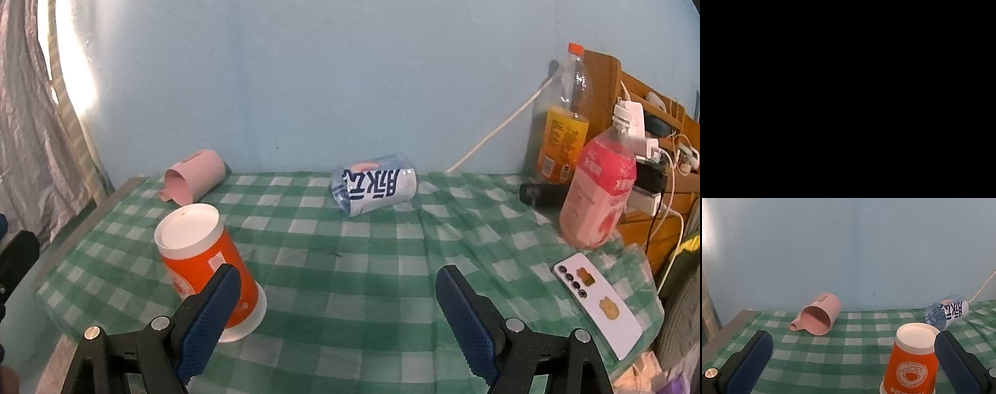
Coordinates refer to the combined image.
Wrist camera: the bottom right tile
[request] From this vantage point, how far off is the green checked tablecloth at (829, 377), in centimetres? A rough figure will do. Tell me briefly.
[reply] Looks like 29 cm.
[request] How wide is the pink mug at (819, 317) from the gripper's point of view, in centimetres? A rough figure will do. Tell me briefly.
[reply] Somewhere near 8 cm.
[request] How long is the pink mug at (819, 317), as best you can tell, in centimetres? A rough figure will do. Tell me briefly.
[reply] Maybe 11 cm.
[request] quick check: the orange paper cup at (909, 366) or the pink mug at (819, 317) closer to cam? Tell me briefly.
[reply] That would be the orange paper cup.
